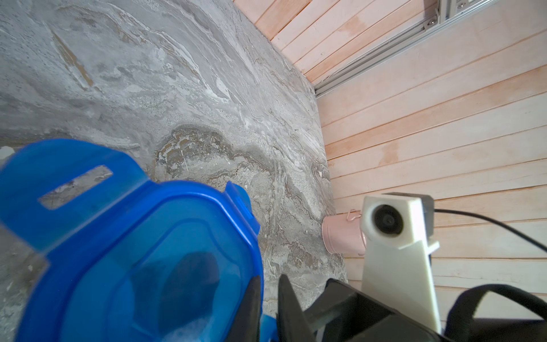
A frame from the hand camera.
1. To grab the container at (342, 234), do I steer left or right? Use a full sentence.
Compared with the jaws, the container at (342, 234) is off to the right.
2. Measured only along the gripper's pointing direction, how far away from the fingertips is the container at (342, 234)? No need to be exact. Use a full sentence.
The fingertips would come level with the container at (342, 234) after a forward move of 27 centimeters.
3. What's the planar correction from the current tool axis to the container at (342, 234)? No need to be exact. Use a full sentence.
Aligning the claw with the container at (342, 234) in the gripper frame takes 17 centimeters to the right and 22 centimeters down.
